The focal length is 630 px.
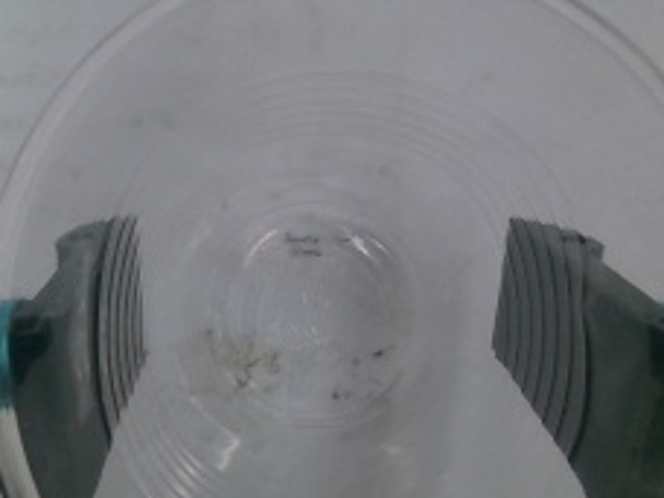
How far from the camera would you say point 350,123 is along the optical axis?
0.148 m

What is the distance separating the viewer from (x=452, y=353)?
0.149 meters

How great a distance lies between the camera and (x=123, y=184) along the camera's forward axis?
14.5cm

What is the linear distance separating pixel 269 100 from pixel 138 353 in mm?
66

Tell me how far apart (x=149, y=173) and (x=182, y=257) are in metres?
0.022

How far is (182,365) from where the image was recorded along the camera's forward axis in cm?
13.7

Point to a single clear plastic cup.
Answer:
(348, 199)

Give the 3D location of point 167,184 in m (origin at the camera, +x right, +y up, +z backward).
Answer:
(-0.038, 0.015, -0.144)

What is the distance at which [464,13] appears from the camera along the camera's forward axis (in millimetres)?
155

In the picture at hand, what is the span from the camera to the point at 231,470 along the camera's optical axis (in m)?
0.132

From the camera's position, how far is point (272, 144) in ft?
0.481

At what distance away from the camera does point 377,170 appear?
148 millimetres

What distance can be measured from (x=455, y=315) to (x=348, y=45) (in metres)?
0.069

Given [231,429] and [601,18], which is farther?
[601,18]

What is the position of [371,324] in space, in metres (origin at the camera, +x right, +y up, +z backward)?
(0.009, -0.018, -0.149)

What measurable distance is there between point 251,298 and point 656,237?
0.297ft
